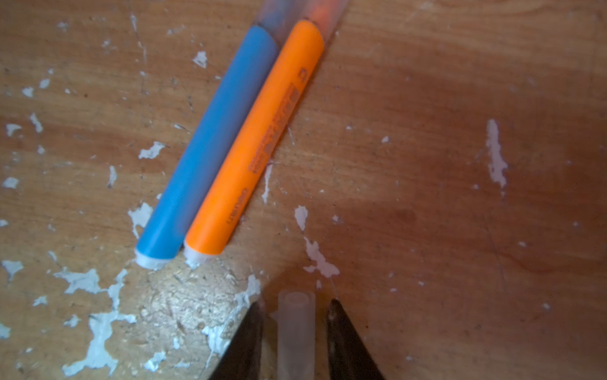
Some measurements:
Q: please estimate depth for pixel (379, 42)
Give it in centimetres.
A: Its depth is about 10.1 centimetres.
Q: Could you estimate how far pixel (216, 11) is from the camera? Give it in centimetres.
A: It's about 9.8 centimetres away.
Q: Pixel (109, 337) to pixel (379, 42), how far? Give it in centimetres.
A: The distance is about 17.3 centimetres.
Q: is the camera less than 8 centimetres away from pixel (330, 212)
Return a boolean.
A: False
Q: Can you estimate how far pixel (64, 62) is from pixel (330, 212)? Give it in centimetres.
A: Roughly 13.7 centimetres in a straight line.
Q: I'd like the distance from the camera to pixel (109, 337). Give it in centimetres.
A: About 9.7 centimetres from the camera.
